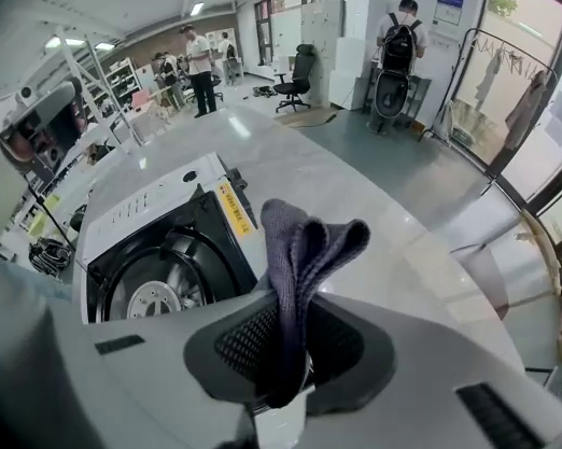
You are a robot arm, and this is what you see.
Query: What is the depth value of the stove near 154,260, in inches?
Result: 5.7
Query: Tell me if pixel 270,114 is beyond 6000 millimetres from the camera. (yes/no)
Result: no
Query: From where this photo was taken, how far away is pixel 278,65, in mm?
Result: 2705
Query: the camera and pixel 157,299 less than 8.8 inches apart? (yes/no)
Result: yes
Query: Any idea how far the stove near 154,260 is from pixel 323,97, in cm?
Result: 300.5
